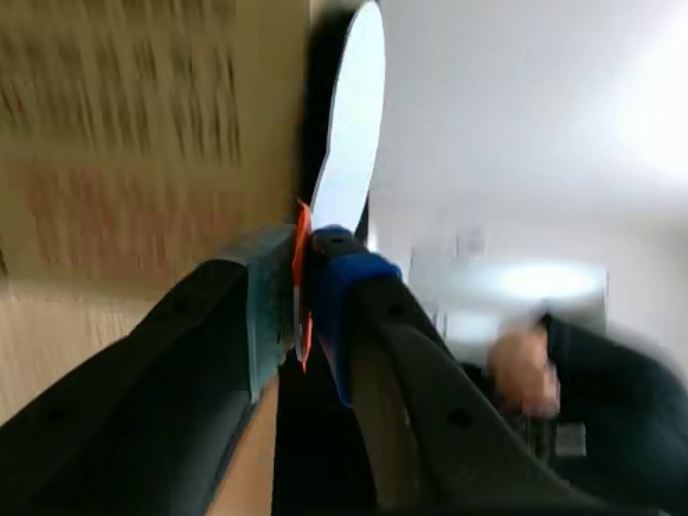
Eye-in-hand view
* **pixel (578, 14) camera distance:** 125 cm.
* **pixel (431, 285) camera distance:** 251 cm.
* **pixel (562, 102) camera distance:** 159 cm.
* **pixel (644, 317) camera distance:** 230 cm.
